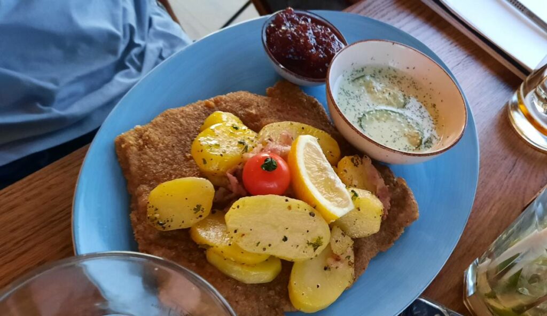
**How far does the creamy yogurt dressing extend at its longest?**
88 millimetres

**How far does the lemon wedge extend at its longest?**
58 millimetres

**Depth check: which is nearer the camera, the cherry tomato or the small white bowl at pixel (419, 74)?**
the cherry tomato

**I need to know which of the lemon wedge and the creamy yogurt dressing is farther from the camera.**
the creamy yogurt dressing

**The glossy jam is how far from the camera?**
514 millimetres

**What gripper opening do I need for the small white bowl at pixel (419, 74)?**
112 millimetres

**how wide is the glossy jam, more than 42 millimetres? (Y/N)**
Y

